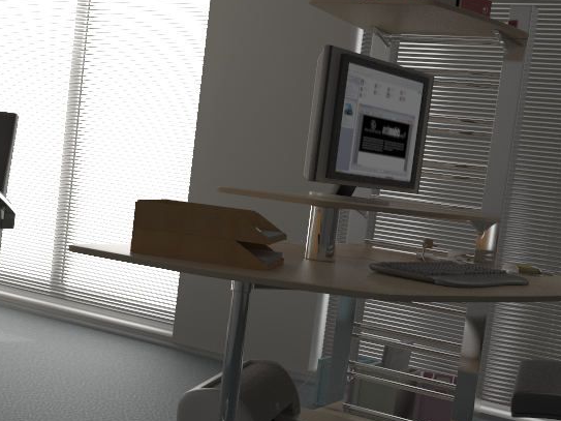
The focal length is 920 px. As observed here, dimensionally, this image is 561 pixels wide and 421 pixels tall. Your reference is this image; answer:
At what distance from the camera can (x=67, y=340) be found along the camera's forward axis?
4.51m

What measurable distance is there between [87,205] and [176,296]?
0.72 m

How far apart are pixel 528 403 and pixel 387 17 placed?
53.7 inches

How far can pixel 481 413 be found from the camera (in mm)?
3833

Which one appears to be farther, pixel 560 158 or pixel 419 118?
pixel 560 158

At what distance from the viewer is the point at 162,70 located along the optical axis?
4971mm

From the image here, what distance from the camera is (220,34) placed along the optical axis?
180 inches

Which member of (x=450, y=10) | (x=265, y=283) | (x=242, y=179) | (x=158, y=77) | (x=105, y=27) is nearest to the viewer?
(x=265, y=283)

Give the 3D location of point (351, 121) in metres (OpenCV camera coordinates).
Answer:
(0.20, -0.25, 2.63)

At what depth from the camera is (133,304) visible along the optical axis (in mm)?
4873

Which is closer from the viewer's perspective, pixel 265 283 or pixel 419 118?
pixel 265 283

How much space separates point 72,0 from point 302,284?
392 centimetres

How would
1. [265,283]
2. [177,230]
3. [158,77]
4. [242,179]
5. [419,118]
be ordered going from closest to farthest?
[265,283], [177,230], [419,118], [242,179], [158,77]

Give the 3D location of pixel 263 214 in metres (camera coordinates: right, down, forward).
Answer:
(-0.08, 0.02, 4.41)

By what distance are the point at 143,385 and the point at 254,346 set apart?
2.49 feet

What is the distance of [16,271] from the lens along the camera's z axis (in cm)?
549

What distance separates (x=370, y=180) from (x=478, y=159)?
1.37 metres

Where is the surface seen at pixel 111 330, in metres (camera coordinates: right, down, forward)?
(-0.90, 0.64, 4.84)

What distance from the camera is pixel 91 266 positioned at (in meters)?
5.19

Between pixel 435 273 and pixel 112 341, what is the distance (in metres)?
2.78

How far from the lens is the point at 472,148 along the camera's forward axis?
13.0 feet

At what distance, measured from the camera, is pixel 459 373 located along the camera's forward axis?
9.85 ft

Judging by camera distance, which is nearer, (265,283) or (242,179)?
(265,283)
